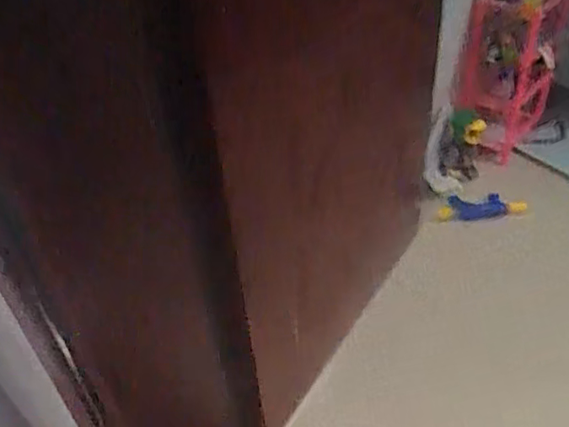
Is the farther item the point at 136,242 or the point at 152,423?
the point at 152,423

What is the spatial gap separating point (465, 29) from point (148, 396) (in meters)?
1.228

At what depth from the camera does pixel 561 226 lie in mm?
1817

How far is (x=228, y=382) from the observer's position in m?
1.259

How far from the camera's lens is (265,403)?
128.2 cm

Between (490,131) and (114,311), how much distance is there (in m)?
1.311

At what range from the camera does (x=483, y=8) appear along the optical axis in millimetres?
1521

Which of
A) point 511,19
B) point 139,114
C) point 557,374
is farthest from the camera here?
point 511,19

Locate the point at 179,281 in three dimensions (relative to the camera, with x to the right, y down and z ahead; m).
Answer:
(-0.202, 0.130, 1.097)

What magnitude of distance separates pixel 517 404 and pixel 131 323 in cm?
91.0

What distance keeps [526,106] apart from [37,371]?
1.557m

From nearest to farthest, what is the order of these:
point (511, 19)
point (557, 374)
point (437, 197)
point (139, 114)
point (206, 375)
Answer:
point (139, 114), point (206, 375), point (557, 374), point (511, 19), point (437, 197)

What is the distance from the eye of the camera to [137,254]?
103.5 cm

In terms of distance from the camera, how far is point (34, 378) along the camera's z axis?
901mm

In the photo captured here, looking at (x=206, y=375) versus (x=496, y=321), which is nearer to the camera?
(x=206, y=375)

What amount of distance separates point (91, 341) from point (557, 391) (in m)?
1.054

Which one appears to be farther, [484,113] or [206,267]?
[484,113]

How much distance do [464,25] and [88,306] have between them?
1183 millimetres

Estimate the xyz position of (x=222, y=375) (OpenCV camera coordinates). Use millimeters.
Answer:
(-134, 350, 1250)

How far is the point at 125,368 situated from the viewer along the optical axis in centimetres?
123.0

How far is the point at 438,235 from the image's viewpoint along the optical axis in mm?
1746

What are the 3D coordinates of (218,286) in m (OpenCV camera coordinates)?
(-0.129, 0.142, 1.124)

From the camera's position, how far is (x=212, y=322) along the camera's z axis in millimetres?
1178
